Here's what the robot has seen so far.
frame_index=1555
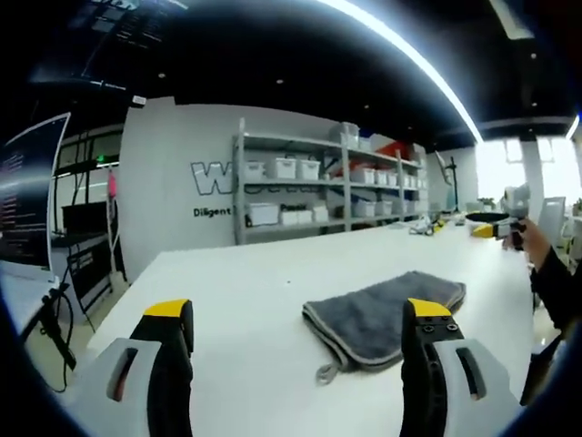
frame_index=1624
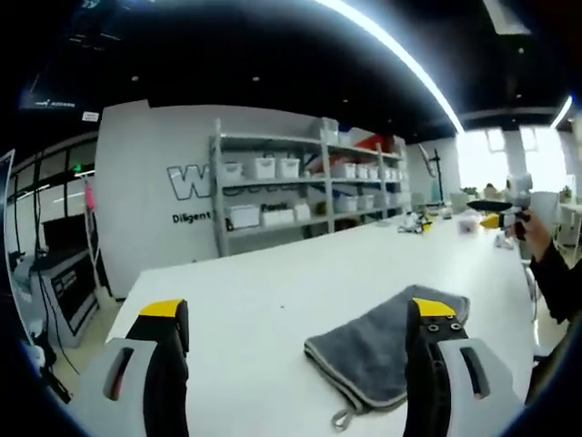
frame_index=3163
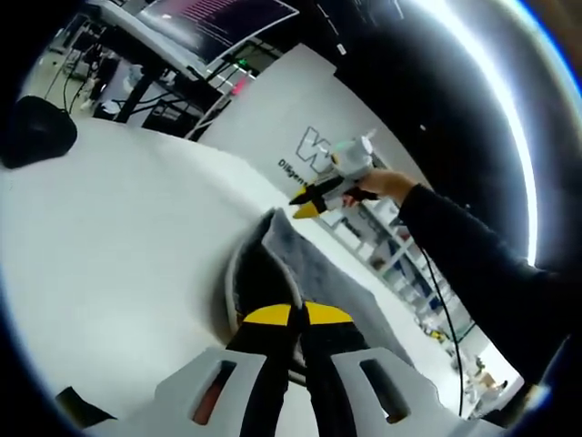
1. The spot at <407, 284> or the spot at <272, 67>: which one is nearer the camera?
The spot at <272, 67>
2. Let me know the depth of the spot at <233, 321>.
0.1 m
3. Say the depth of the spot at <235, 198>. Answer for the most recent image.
0.3 m
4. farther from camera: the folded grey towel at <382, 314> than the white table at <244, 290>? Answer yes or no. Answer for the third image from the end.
No
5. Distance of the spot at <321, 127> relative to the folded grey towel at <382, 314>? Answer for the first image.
3.6 m
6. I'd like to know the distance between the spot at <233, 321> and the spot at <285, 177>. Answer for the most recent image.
2.7 m
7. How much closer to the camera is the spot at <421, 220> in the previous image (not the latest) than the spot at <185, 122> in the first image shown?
1.0 m
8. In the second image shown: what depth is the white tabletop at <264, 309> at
0.4 m
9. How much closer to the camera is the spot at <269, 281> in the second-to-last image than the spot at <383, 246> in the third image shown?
2.5 m
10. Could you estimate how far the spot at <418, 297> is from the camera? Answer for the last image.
2.9 m
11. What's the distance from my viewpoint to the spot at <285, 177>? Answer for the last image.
2.8 m
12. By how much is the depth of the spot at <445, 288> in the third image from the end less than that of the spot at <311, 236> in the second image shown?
3.0 m
